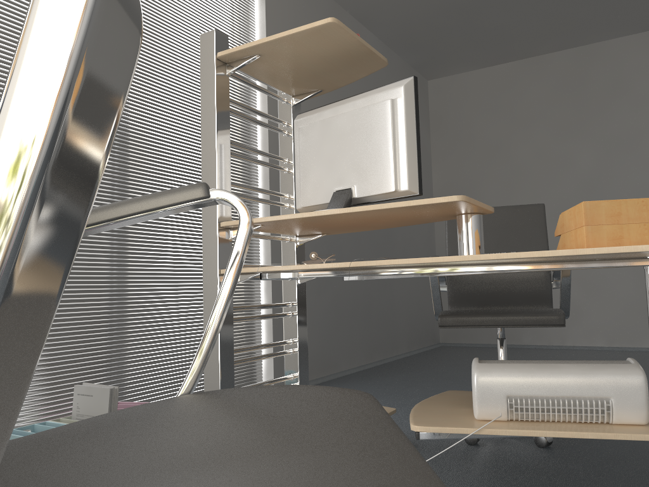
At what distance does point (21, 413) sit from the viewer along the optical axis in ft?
7.25

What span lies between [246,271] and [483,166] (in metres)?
4.75

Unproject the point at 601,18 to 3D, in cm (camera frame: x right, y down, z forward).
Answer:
(247, -201, 503)

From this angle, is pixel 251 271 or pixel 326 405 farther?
pixel 251 271

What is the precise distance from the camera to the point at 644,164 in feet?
17.3

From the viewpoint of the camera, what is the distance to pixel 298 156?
2.03 meters

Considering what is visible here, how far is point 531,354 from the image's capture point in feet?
16.9

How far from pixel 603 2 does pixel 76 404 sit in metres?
4.96

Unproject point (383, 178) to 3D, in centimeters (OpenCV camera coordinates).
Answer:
(18, -20, 175)

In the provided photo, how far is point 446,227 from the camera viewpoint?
2.88 meters

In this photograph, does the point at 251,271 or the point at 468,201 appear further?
the point at 251,271

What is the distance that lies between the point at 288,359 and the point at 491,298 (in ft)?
3.51

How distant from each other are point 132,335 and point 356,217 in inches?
59.1

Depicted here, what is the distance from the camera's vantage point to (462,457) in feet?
7.03

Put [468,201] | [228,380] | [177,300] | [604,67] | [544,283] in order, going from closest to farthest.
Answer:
1. [468,201]
2. [228,380]
3. [544,283]
4. [177,300]
5. [604,67]

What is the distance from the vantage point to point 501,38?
5.37 meters

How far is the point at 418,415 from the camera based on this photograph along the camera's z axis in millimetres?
1635

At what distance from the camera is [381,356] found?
16.0 ft

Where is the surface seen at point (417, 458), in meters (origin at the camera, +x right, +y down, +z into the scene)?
(0.06, 0.15, 0.39)

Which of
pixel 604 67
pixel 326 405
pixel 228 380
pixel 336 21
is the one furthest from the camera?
pixel 604 67

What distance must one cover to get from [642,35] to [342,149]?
191 inches

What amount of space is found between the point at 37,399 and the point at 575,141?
204 inches

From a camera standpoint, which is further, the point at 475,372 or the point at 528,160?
the point at 528,160
